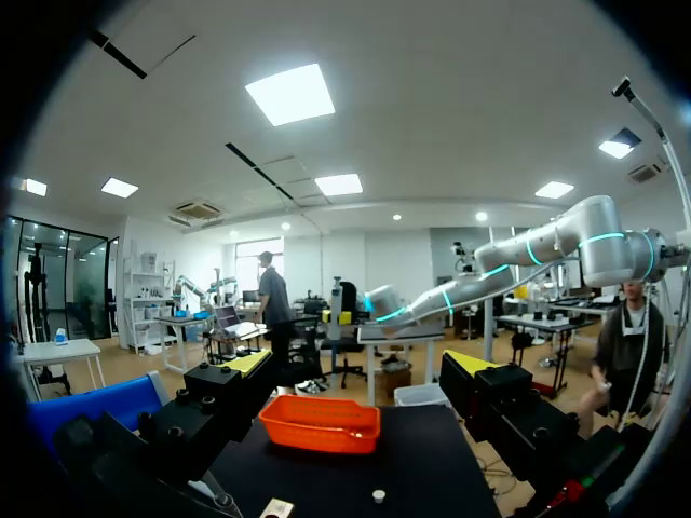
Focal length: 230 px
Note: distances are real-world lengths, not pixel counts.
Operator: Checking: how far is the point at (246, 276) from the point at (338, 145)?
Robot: 4.70 meters
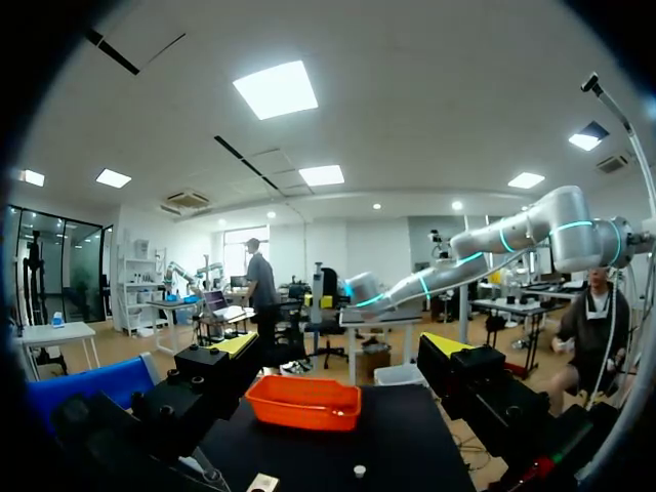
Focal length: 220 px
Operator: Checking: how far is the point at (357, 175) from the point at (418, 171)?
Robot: 0.98 meters
